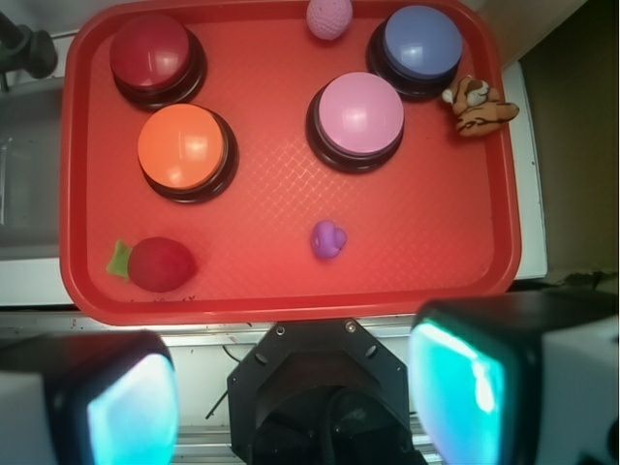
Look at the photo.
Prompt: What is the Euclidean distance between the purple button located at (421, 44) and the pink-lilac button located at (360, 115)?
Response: 0.082 meters

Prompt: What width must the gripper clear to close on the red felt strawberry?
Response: 0.042 meters

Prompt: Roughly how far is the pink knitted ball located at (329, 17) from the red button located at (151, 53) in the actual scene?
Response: 0.155 meters

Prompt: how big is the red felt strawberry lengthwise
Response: 0.065 meters

